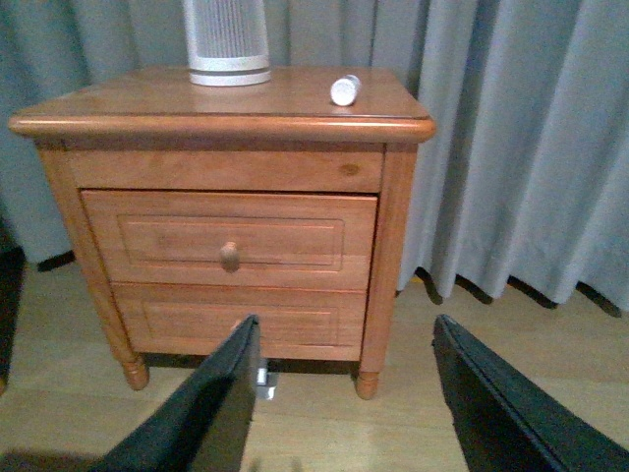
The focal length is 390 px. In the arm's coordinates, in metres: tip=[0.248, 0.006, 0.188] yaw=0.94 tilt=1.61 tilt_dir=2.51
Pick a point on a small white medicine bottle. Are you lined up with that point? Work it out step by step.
Small white medicine bottle: at (346, 89)
Going straight down, the gripper lands: below the picture
Error right in the picture ≈ 0.027 m
Error up in the picture ≈ 0.406 m
Picture right, in the arm's axes = (cos(yaw), sin(yaw)) = (cos(0.94), sin(0.94)) = (0.590, 0.808)
Picture up, in the arm's axes = (-sin(yaw), cos(yaw)) = (-0.808, 0.590)
Move = error right × picture right + error up × picture up = 0.027 × (0.590, 0.808) + 0.406 × (-0.808, 0.590) = (-0.312, 0.261) m
Target = tip + move = (0.248, 0.006) + (-0.312, 0.261) = (-0.064, 0.267) m
Distance to move = √((-0.312)² + 0.261²) = 0.407 m
Lined up (within 0.02 m)? 0.407 ≥ 0.02, so no
